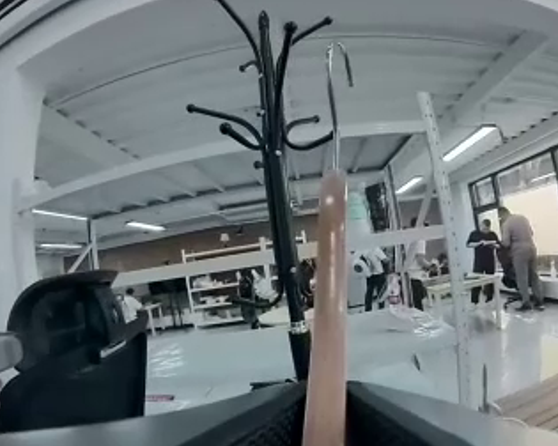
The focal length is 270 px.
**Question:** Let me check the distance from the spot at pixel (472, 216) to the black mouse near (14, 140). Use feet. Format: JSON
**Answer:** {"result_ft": null}

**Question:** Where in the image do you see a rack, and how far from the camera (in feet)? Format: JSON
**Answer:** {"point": [277, 190], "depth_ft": 1.8}

